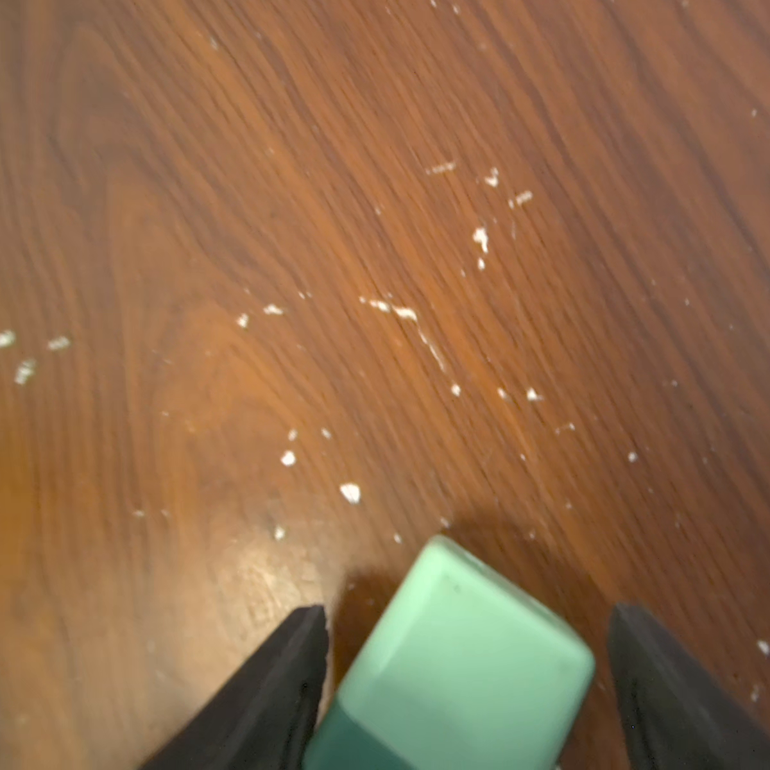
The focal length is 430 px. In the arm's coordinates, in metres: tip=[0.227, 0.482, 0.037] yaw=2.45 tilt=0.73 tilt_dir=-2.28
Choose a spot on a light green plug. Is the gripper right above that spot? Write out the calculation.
Light green plug: at (455, 659)
Where the gripper would land: (446, 633)
Error right in the image ≈ 0.001 m
Error up in the image ≈ 0.000 m
Image right, in the arm's axes = (cos(yaw), sin(yaw)) = (cos(2.45), sin(2.45)) = (-0.770, 0.638)
Image up, in the arm's axes = (-sin(yaw), cos(yaw)) = (-0.638, -0.770)
Move = error right * image right + error up * image up = 0.001 * (-0.770, 0.638) + 0.000 * (-0.638, -0.770) = (-0.001, 0.001) m
Target = tip + move = (0.227, 0.482) + (-0.001, 0.001) = (0.226, 0.483) m
Length of the move = sqrt((-0.001)^2 + 0.001^2) = 0.001 m
Lined up (within 0.02 m)? 0.001 < 0.02, so yes
